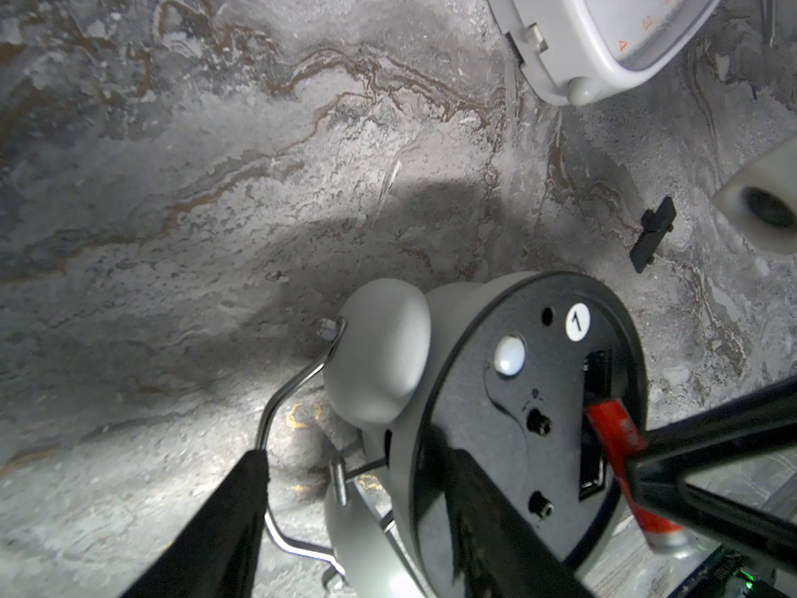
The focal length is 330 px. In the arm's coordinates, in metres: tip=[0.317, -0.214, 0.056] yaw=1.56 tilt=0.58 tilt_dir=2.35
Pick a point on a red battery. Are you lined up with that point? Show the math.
Red battery: pixel (617, 430)
Going straight down, the gripper lands at: (310, 408)
Error right in the image ≈ 0.101 m
Error up in the image ≈ -0.004 m
Image right, in the arm's axes = (cos(yaw), sin(yaw)) = (cos(1.56), sin(1.56)) = (0.011, 1.000)
Image up, in the arm's axes = (-sin(yaw), cos(yaw)) = (-1.000, 0.011)
Move = error right · image right + error up · image up = 0.101 · (0.011, 1.000) + (-0.004) · (-1.000, 0.011) = (0.005, 0.101) m
Goal = tip + move = (0.317, -0.214) + (0.005, 0.101) = (0.322, -0.113) m
Length of the move = √(0.005² + 0.101²) = 0.101 m
Lined up (within 0.02 m)? 0.101 ≥ 0.02, so no
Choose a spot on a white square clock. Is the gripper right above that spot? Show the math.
White square clock: pixel (600, 46)
Going straight down, the gripper lands at: (310, 408)
Error right in the image ≈ 0.111 m
Error up in the image ≈ 0.137 m
Image right, in the arm's axes = (cos(yaw), sin(yaw)) = (cos(1.56), sin(1.56)) = (0.011, 1.000)
Image up, in the arm's axes = (-sin(yaw), cos(yaw)) = (-1.000, 0.011)
Move = error right · image right + error up · image up = 0.111 · (0.011, 1.000) + 0.137 · (-1.000, 0.011) = (-0.136, 0.113) m
Goal = tip + move = (0.317, -0.214) + (-0.136, 0.113) = (0.181, -0.101) m
Length of the move = √((-0.136)² + 0.113²) = 0.177 m
Lined up (within 0.02 m)? 0.177 ≥ 0.02, so no
